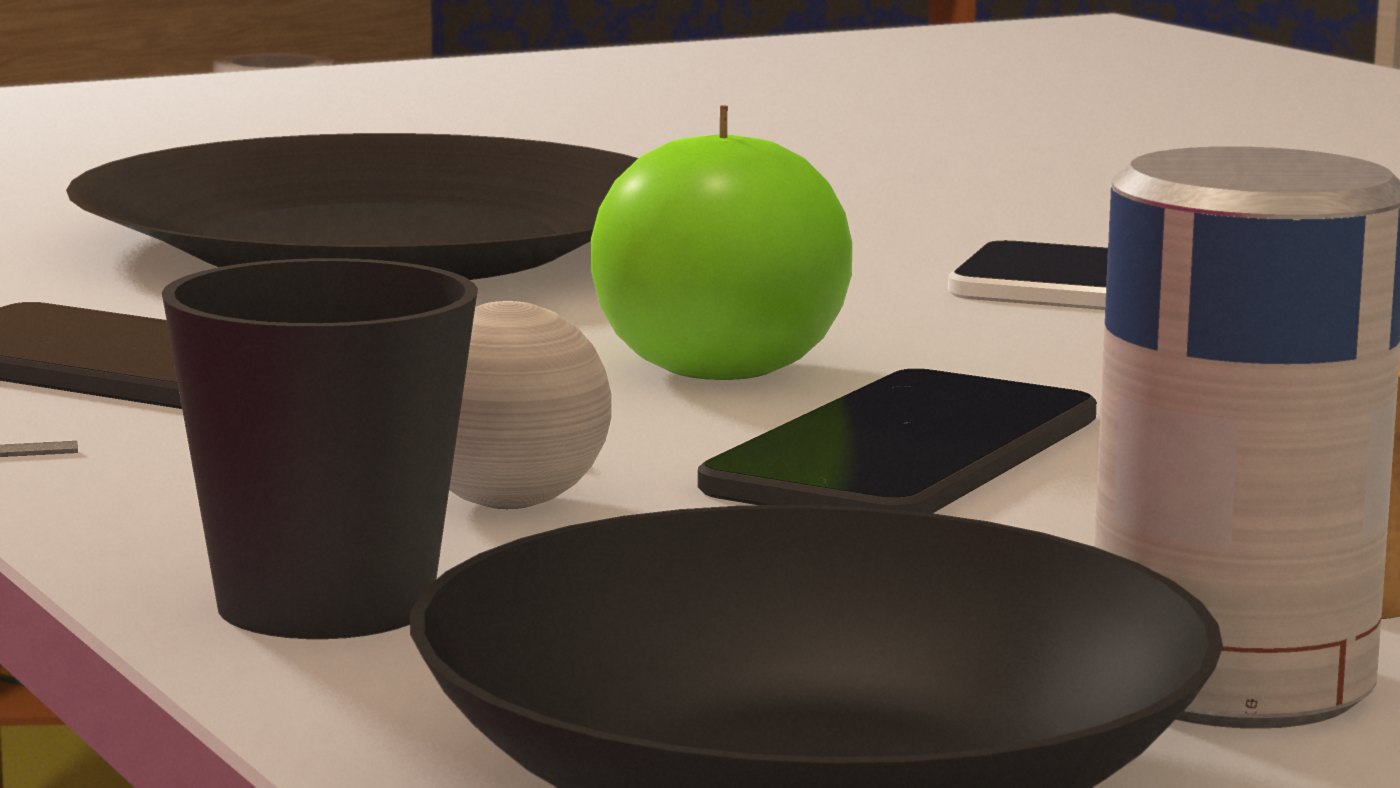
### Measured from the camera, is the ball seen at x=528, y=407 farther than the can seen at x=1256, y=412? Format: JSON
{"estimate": true}

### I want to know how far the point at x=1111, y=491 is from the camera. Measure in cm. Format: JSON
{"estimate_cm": 71.9}

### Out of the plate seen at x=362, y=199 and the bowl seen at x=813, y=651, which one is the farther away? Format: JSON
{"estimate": "plate"}

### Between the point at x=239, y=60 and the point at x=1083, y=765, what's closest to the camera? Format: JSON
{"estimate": "point at x=1083, y=765"}

